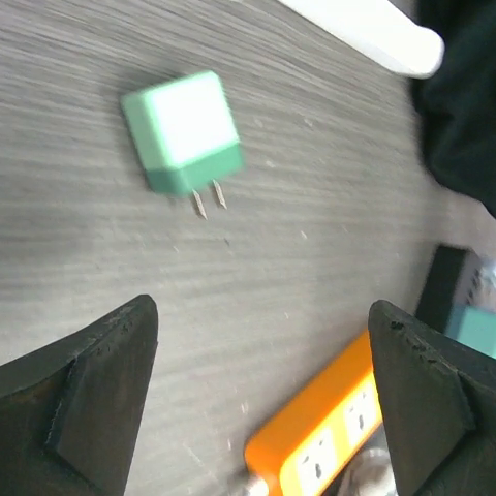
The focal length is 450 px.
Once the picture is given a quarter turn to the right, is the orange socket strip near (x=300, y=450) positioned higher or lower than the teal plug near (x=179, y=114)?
lower
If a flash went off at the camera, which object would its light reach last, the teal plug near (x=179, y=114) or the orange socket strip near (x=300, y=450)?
the orange socket strip
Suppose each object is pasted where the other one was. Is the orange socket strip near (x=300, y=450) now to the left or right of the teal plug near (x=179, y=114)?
left
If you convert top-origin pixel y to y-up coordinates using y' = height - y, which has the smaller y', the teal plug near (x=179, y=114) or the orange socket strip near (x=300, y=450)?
the orange socket strip
